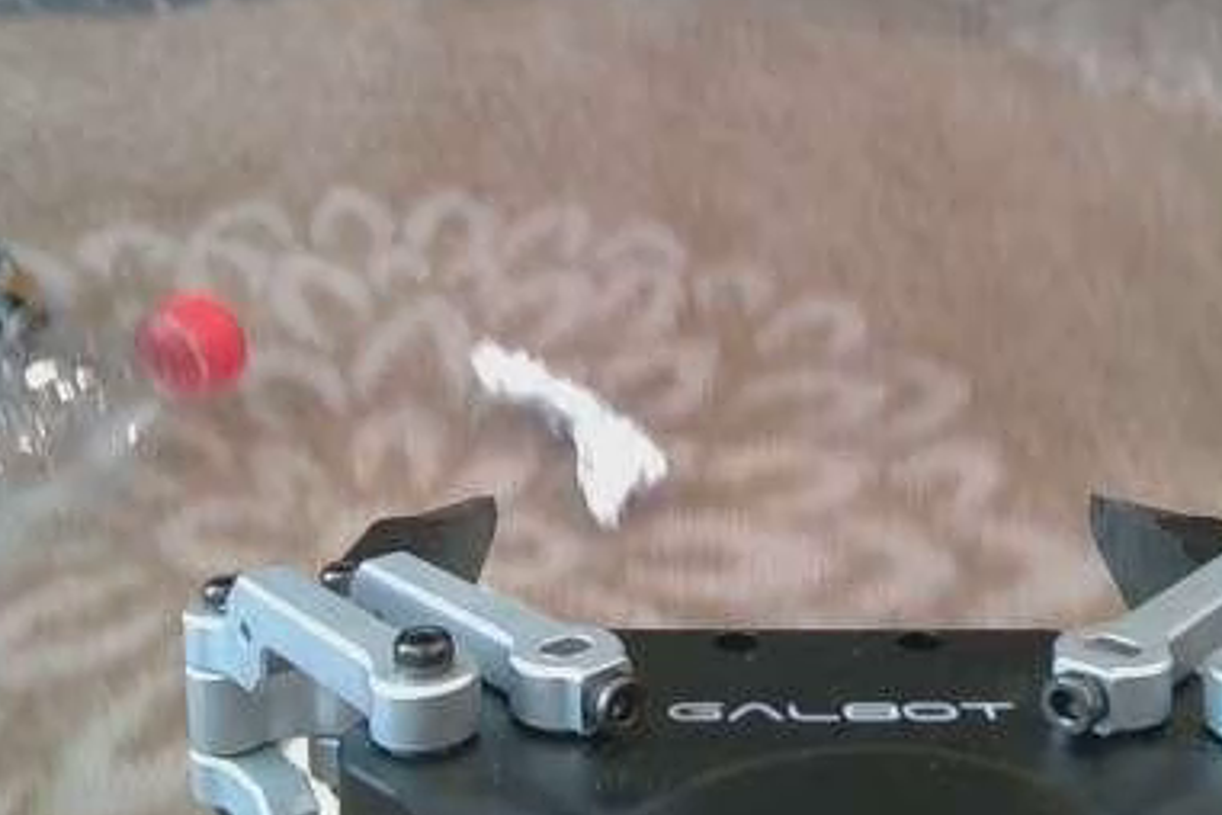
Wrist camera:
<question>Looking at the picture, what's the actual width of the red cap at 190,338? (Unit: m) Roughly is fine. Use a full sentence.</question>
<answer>To fit around the red cap at 190,338, the fingers should spread 0.03m.</answer>
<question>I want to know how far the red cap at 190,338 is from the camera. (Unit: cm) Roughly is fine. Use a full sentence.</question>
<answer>Along the camera's viewing axis, the red cap at 190,338 is 39cm out.</answer>
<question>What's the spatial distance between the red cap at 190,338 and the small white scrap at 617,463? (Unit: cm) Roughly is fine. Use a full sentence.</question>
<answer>distance from the red cap at 190,338 to the small white scrap at 617,463 is roughly 14cm</answer>
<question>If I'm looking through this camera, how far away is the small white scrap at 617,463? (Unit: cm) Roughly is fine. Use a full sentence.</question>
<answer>In this image, the depth of the small white scrap at 617,463 is roughly 42cm.</answer>
